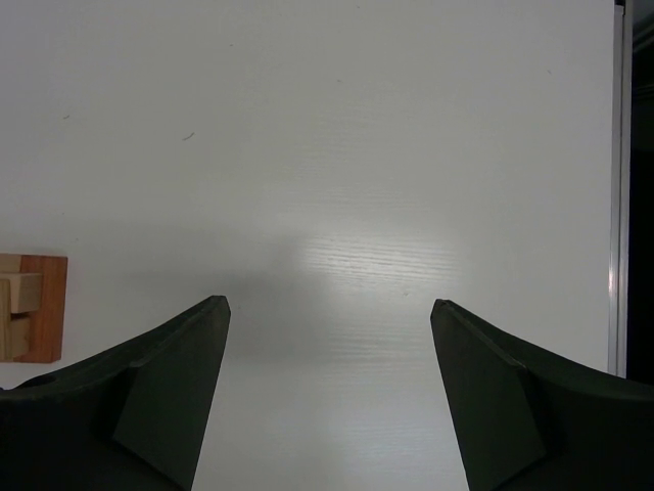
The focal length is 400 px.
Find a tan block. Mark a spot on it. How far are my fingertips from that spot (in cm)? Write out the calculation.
Where the fingertips would meet: at (326, 309), depth ≈ 14.9 cm
Tan block: at (24, 283), depth ≈ 30.8 cm
Forward = object depth − fingertip depth = 30.8 − 14.9 = 15.9 cm
Right of the fingertips ≈ -23.7 cm
Down from the fingertips ≈ 0.4 cm
Straight-line distance = √(forward² + right² + down²) = √(15.9² + (-23.7)² + 0.4²) = 28.5 cm
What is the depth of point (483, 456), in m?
0.098
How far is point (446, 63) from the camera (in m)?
0.390
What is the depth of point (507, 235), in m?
0.391
